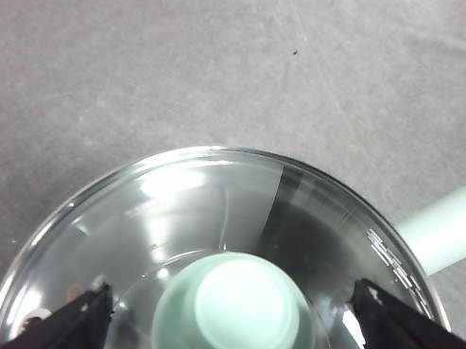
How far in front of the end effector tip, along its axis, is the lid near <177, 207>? 6.6 cm
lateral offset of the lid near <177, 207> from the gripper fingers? 2.6 cm to the left
